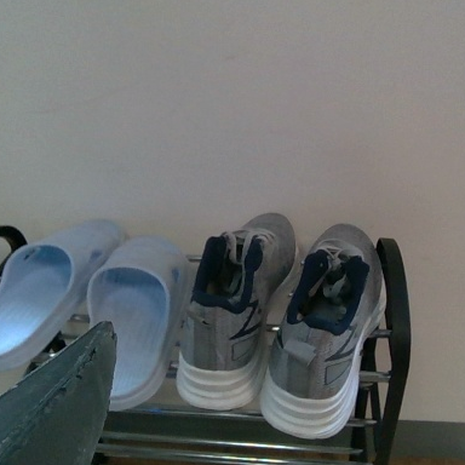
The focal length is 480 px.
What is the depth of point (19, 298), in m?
0.51
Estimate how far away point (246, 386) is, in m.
0.45
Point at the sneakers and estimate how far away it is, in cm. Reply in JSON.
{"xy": [235, 311], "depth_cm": 41.9}
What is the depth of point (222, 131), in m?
0.57
